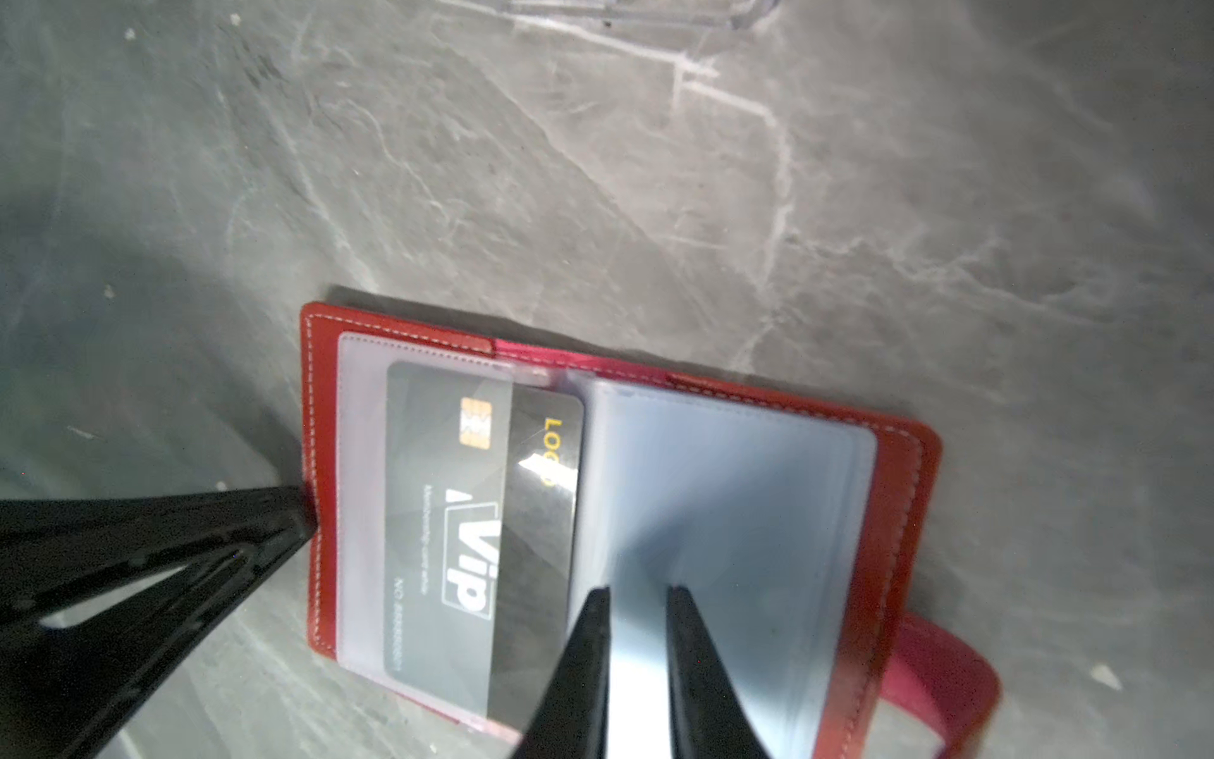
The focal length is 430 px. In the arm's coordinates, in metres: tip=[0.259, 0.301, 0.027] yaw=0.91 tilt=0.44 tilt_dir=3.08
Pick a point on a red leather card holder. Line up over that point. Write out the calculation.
Red leather card holder: pixel (908, 526)
Going straight down, the gripper lands at: (637, 588)
Error right in the picture ~ 0.057 m
Error up in the picture ~ 0.019 m
Picture right, in the arm's axes = (cos(yaw), sin(yaw)) = (cos(0.91), sin(0.91)) = (0.614, 0.790)
Picture up, in the arm's axes = (-sin(yaw), cos(yaw)) = (-0.790, 0.614)
Move = error right * picture right + error up * picture up = 0.057 * (0.614, 0.790) + 0.019 * (-0.790, 0.614) = (0.020, 0.057) m
Target = tip + move = (0.259, 0.301) + (0.020, 0.057) = (0.279, 0.358) m
Distance to move = sqrt(0.020**2 + 0.057**2) = 0.060 m
Lined up before the move (within 0.02 m)? 0.060 >= 0.02, so no
